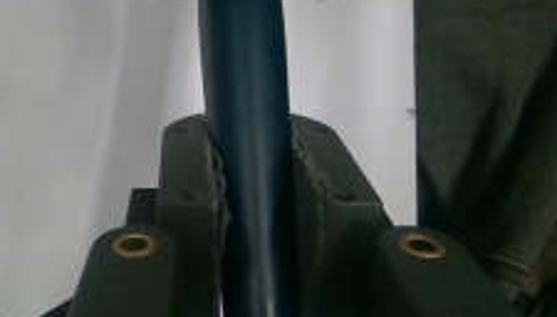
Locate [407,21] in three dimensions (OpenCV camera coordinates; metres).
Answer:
(0.049, -0.053, 0.214)

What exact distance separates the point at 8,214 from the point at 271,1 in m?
0.134

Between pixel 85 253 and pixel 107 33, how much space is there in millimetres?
83

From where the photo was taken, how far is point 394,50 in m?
0.210

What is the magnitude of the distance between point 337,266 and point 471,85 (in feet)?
0.869

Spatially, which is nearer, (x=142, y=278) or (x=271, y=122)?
(x=142, y=278)

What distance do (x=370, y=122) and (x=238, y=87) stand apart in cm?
11.6

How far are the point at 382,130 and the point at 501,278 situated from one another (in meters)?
0.125

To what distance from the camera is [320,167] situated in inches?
3.51

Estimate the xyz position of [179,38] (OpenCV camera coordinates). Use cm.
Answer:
(-3.8, -4.6, 20.1)

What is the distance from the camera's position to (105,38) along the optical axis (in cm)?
19.7

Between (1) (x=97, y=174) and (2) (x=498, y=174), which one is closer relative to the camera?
(1) (x=97, y=174)

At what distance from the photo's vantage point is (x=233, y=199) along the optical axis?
9.1 centimetres

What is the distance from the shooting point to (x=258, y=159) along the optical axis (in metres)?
0.091

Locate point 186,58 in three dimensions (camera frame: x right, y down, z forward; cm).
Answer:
(-3.5, -3.8, 20.0)

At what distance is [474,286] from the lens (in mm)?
68

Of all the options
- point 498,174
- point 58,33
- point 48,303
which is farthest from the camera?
point 498,174

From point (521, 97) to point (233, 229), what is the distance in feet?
0.881

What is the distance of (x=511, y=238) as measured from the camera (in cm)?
28.8

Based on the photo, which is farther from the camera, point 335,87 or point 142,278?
point 335,87

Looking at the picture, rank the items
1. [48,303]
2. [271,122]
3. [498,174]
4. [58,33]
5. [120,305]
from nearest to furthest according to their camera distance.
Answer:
[120,305] → [271,122] → [48,303] → [58,33] → [498,174]

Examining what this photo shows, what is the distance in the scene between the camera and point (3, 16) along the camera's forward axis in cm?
19.4

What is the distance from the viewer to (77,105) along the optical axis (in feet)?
0.625
